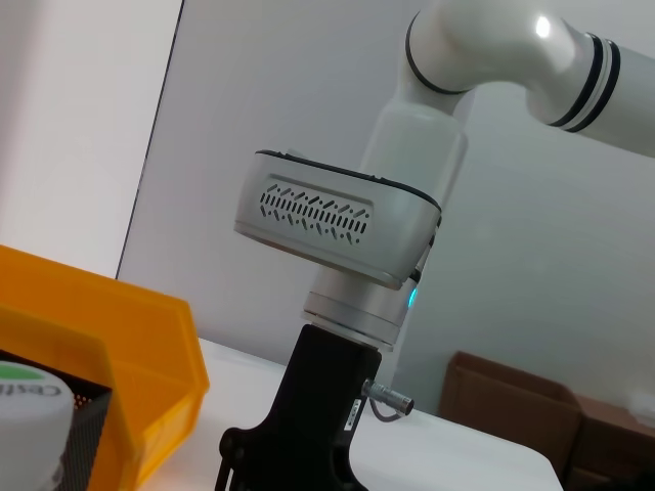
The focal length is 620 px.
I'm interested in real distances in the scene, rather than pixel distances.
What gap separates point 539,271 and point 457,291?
1.111 ft

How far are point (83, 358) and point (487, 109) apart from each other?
2.373 meters

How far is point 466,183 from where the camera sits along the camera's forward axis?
2564mm

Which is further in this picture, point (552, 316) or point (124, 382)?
point (552, 316)

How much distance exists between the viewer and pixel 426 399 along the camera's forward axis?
2.736 meters

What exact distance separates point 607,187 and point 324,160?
2025mm

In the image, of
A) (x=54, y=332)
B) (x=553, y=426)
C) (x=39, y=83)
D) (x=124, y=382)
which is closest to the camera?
(x=54, y=332)

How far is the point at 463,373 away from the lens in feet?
8.344

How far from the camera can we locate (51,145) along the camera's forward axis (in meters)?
0.639

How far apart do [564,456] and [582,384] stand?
1.131ft

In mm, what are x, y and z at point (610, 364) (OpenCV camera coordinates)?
(1205, 485, 2621)

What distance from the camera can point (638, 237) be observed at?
2519 mm

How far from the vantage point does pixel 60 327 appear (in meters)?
0.362

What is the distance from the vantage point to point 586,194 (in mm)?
2509

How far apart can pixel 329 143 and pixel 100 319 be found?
417mm

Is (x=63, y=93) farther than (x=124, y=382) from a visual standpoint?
Yes

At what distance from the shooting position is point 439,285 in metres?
2.655

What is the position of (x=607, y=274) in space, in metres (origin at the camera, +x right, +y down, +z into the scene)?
(1.167, 0.107, 2.562)

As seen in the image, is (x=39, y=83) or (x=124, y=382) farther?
(x=39, y=83)

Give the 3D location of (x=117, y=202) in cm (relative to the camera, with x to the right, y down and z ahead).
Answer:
(-26.0, -6.0, 80.3)

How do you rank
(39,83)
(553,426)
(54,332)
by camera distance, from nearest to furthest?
(54,332) < (39,83) < (553,426)

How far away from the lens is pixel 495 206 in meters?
2.562

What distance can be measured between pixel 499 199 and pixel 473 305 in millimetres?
458
